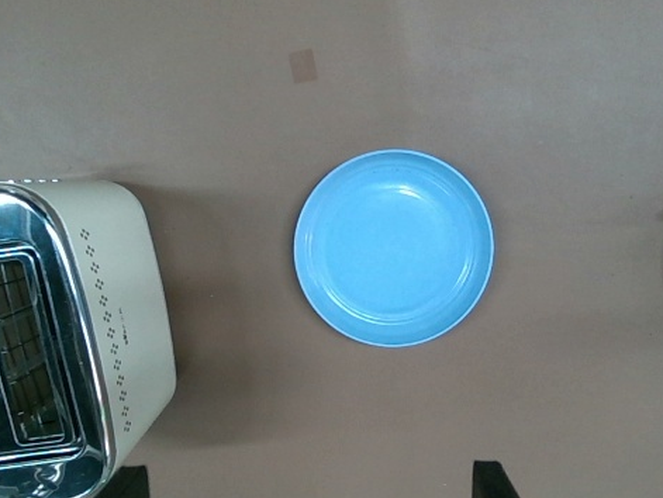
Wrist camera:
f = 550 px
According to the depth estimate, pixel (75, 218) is 0.413 m from the camera.
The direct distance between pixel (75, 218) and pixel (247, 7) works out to 0.266 m.
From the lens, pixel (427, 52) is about 0.536 m away.
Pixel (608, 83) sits 0.536 m from the camera.
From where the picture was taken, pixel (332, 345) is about 0.578 m away.
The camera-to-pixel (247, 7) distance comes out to 0.534 m.
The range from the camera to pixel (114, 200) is 0.498 m.
